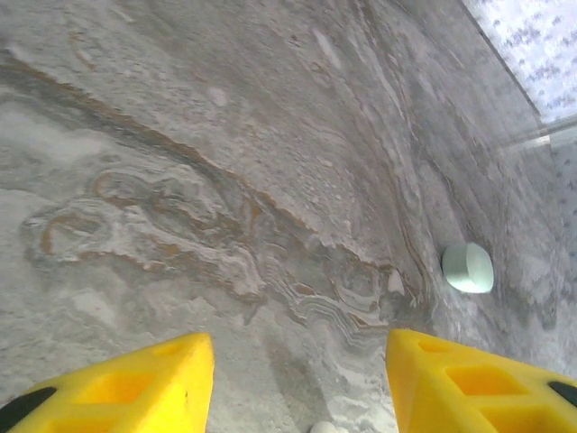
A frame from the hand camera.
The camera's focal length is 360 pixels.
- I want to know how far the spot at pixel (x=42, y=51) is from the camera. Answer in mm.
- I'd estimate 134 mm.
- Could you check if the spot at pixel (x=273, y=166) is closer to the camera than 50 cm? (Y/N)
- Y
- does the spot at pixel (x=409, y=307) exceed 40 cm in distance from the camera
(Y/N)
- N
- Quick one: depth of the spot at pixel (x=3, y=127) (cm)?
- 12.1 cm from the camera.
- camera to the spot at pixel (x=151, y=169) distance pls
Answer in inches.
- 6.1 in.
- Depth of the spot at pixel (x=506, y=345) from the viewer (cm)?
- Approximately 38.4 cm.
